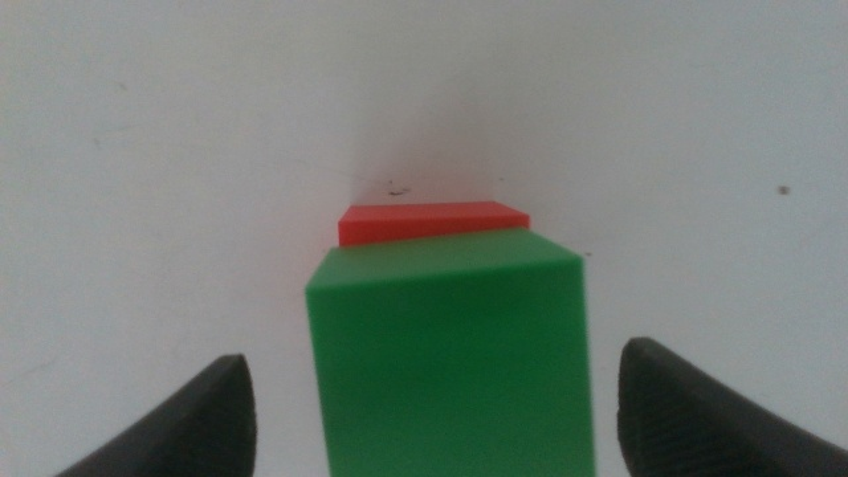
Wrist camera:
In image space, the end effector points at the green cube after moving up.
